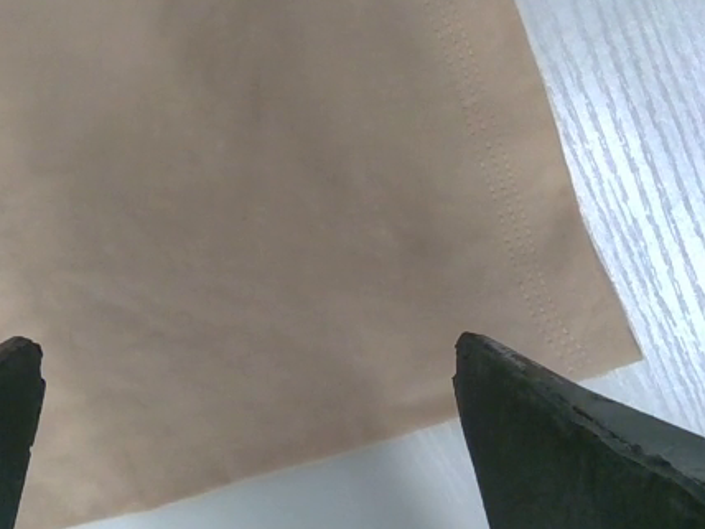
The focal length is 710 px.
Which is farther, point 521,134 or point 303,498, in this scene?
point 303,498

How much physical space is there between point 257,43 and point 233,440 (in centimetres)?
13.5

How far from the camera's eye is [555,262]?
0.723 ft

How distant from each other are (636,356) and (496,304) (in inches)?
1.69

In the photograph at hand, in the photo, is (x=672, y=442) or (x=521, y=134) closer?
(x=672, y=442)

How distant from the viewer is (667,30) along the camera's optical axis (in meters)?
0.203

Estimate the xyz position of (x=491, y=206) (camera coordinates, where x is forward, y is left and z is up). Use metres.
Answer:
(0.219, -0.040, 0.017)

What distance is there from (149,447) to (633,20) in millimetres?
207

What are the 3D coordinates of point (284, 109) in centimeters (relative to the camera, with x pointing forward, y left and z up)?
(22.1, 2.2, 4.8)

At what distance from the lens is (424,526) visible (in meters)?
0.245

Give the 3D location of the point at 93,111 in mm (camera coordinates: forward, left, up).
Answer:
(229, 87, 52)

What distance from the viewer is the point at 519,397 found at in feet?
0.393

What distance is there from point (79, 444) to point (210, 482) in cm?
5.3

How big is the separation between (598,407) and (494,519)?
0.035m

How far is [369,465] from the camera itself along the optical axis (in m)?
0.243

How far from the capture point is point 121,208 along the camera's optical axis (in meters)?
0.235

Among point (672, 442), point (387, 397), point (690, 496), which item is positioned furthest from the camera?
point (387, 397)

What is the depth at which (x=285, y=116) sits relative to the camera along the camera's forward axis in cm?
22.1

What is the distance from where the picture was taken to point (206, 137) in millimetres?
226

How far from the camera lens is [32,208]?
0.786 feet

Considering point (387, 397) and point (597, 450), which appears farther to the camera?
point (387, 397)

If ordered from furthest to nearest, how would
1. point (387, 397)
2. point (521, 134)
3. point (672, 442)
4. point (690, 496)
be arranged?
point (387, 397)
point (521, 134)
point (672, 442)
point (690, 496)

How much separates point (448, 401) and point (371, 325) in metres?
0.035
